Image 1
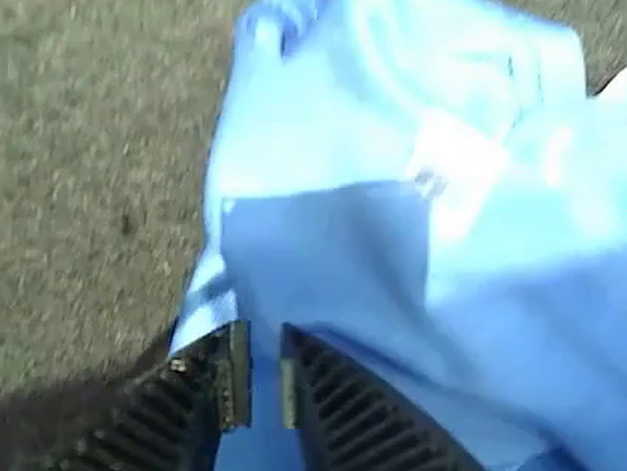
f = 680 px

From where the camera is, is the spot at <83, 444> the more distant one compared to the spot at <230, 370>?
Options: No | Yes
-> No
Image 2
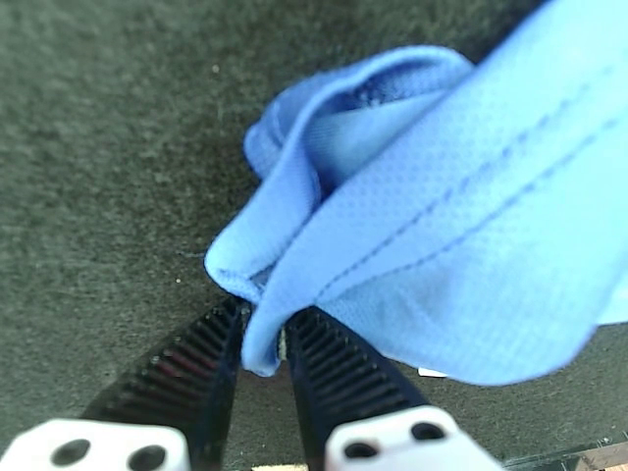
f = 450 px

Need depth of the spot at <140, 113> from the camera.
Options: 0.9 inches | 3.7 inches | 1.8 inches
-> 3.7 inches
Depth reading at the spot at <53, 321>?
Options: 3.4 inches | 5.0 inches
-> 5.0 inches
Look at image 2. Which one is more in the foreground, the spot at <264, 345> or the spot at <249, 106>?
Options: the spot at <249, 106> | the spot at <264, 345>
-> the spot at <249, 106>
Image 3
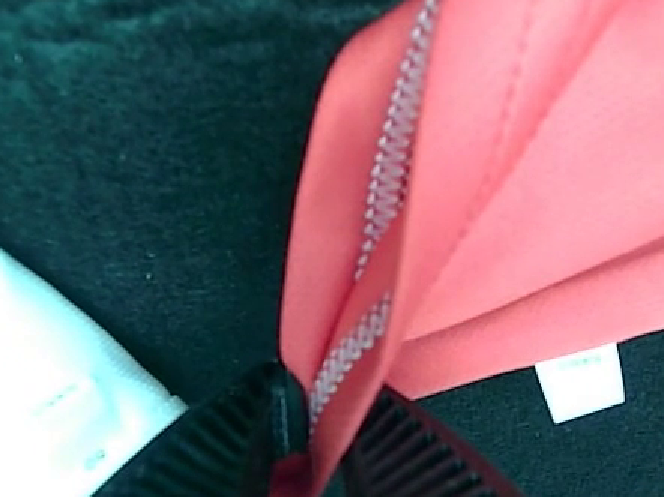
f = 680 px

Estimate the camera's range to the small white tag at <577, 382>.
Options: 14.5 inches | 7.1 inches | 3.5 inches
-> 7.1 inches
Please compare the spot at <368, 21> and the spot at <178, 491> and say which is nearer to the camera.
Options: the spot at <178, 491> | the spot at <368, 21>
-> the spot at <178, 491>
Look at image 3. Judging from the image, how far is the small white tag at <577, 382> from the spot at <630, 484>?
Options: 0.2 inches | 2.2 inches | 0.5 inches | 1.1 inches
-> 2.2 inches
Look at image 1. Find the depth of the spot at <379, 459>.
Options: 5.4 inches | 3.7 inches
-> 3.7 inches
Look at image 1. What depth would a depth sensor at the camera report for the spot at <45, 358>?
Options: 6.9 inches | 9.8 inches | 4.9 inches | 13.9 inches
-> 6.9 inches
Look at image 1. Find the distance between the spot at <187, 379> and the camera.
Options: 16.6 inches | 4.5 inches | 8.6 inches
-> 4.5 inches
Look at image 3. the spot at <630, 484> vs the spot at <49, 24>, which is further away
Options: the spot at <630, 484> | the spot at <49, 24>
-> the spot at <630, 484>
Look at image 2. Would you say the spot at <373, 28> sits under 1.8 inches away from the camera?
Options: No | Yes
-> No
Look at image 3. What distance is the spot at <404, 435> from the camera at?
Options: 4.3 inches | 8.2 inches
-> 4.3 inches
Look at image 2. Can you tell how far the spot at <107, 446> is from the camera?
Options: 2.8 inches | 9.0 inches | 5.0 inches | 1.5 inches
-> 2.8 inches
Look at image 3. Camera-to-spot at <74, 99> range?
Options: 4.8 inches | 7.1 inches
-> 4.8 inches
